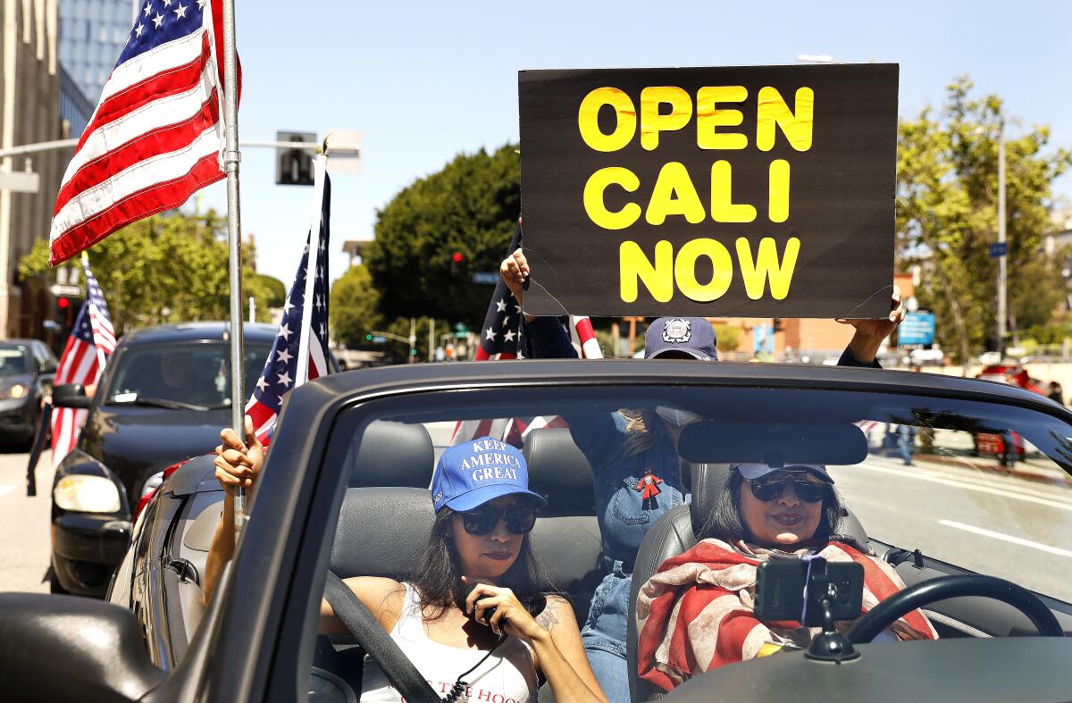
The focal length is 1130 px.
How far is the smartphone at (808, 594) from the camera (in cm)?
177.8
